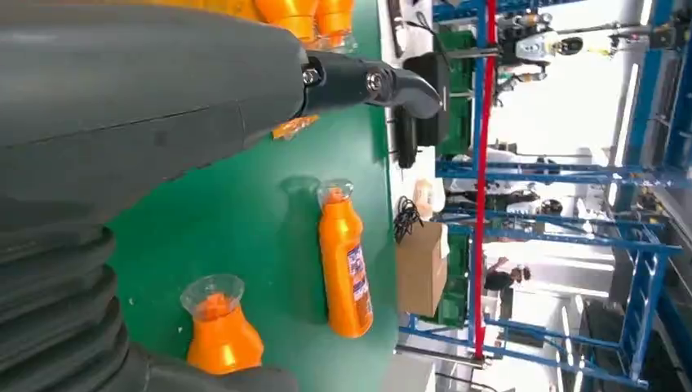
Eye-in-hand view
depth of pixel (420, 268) Roughly 92.0 centimeters.
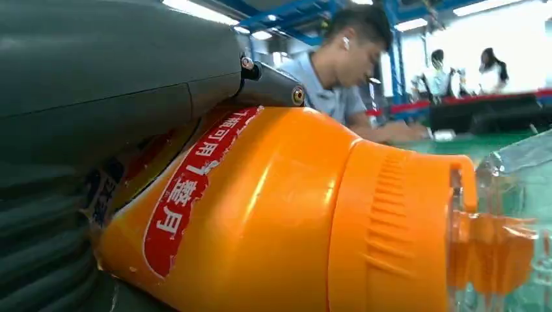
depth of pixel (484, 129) Roughly 61.8 centimeters.
